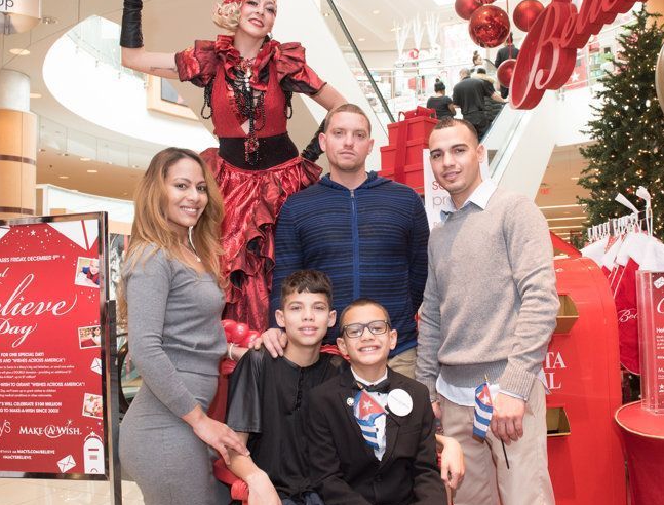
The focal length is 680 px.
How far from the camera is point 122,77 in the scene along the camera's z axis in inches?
555

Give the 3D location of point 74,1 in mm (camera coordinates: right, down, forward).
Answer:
(-2731, -2673, 7361)

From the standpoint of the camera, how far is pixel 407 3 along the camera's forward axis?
10354 mm

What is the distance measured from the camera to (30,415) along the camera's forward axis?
2.52 m

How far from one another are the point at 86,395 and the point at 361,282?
1.04 metres

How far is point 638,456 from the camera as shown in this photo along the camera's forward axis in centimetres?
223

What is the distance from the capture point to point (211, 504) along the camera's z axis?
2.18 m

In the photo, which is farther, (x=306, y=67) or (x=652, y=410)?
(x=306, y=67)

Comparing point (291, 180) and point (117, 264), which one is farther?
point (117, 264)

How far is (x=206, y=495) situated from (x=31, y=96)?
34.4ft

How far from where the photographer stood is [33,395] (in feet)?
8.26

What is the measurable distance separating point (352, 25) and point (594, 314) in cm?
498

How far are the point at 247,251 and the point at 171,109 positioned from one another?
13775 mm

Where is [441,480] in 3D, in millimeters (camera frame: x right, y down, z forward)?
(335, 693, 2062)

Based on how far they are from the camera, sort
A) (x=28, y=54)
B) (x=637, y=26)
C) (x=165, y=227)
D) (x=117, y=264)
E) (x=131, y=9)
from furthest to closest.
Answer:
(x=28, y=54)
(x=117, y=264)
(x=637, y=26)
(x=131, y=9)
(x=165, y=227)

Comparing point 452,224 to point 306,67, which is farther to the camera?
point 306,67

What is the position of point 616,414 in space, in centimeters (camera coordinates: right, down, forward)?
(99, 57, 233)

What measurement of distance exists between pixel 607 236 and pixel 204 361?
2278 mm

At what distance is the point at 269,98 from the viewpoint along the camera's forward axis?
2.77 meters

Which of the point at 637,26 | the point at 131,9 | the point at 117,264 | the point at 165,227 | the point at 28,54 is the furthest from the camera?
the point at 28,54

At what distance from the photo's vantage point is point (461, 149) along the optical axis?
7.61 feet

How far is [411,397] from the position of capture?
2135 millimetres

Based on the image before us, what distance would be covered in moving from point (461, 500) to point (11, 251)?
1843mm
